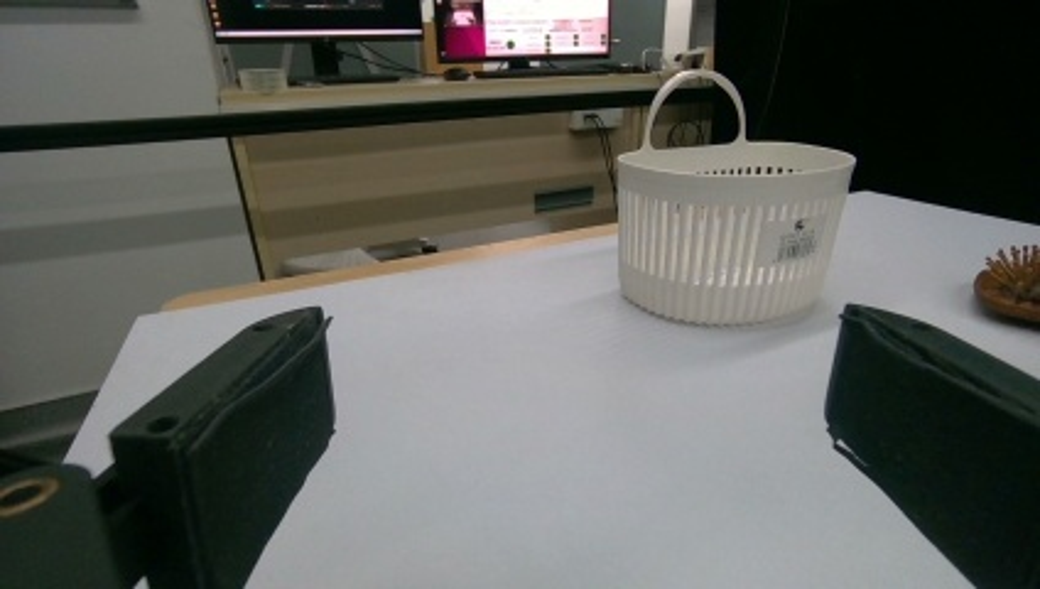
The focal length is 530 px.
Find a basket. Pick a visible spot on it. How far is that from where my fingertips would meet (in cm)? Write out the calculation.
Where the fingertips would meet: at (566, 330), depth ≈ 11.4 cm
Basket: at (732, 207), depth ≈ 31.3 cm
Ahead = object depth - fingertip depth = 31.3 - 11.4 = 19.9 cm
Right of the fingertips ≈ 11.5 cm
Down from the fingertips ≈ -5.9 cm
Distance = √(ahead² + right² + down²) = √(19.9² + 11.5² + (-5.9)²) = 23.7 cm
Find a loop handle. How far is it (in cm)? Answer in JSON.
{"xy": [683, 77], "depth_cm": 37.8}
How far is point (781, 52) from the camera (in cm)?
137.7
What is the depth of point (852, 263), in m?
0.453
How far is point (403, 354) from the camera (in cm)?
33.0
